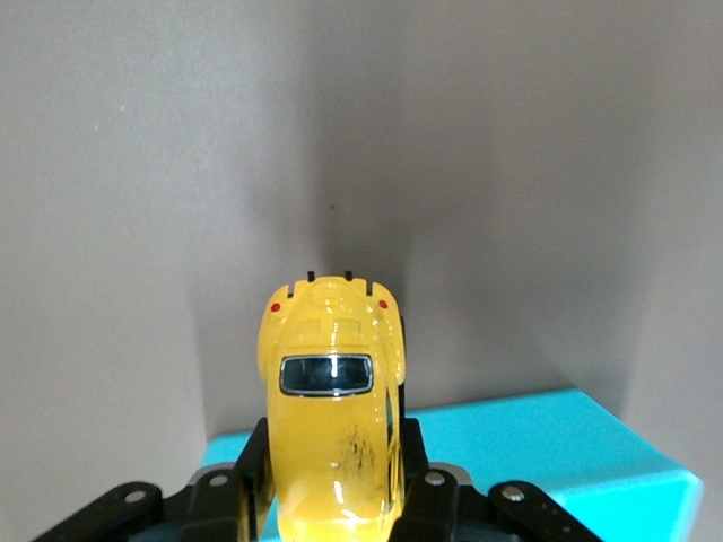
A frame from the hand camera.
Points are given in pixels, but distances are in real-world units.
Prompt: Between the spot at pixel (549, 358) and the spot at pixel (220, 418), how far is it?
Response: It comes to 24.7 cm.

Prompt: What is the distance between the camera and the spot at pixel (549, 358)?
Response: Its depth is about 33.5 cm.

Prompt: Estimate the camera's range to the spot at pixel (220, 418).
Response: I'd say 30.5 cm.

